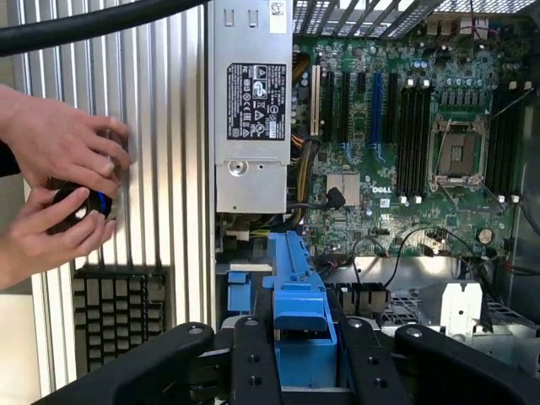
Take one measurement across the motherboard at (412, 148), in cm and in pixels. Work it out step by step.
Actual size ≈ 25.6 cm
Endpoints: (412, 35), (412, 229)
Apparent size = 229 − 35 = 194 px
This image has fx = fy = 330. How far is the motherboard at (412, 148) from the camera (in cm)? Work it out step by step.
Depth = focal length × actual size ÷ apparent size = 330 × 25.6 ÷ 194 = 43.5 cm
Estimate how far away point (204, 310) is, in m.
0.480
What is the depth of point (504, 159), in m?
0.447
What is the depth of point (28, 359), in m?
0.579
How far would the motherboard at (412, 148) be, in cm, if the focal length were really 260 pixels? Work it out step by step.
Depth = focal length × actual size ÷ apparent size = 260 × 25.6 ÷ 194 = 34.3 cm
